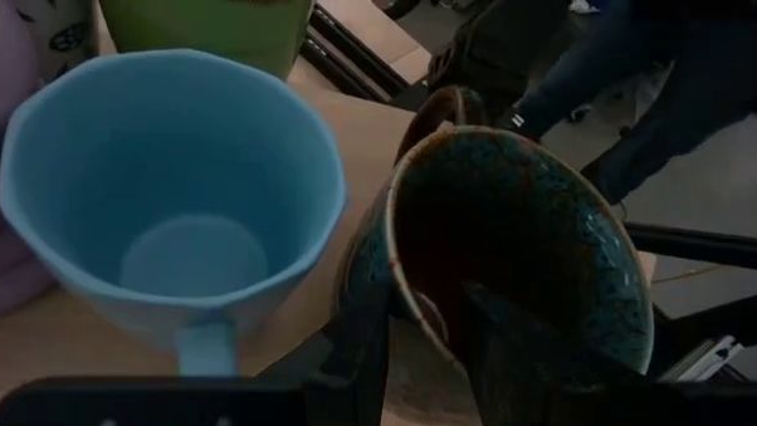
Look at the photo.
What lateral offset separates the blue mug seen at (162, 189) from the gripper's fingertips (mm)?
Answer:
left 106 mm
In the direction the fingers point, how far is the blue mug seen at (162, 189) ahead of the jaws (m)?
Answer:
around 0.067 m
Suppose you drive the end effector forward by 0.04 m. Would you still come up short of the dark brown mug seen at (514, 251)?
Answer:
yep
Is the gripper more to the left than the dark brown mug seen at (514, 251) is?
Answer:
yep
